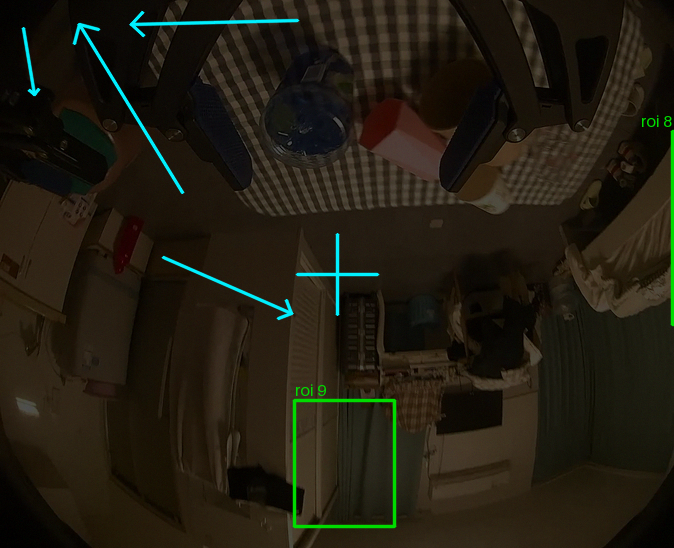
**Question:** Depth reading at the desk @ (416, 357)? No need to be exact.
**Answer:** 2.1 m.

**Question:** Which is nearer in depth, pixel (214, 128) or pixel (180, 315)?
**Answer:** Pixel (214, 128).

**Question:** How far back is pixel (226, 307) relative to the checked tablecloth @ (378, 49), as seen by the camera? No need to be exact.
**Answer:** 1.1 m.

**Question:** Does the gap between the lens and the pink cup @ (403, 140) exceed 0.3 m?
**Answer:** Nope.

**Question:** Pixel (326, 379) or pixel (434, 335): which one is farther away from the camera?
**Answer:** Pixel (434, 335).

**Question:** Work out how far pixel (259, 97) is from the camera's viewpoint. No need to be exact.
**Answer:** 0.2 m.

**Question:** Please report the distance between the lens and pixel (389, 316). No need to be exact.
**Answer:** 2.6 m.

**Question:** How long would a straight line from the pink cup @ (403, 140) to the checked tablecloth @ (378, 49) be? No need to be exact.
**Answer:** 0.1 m.

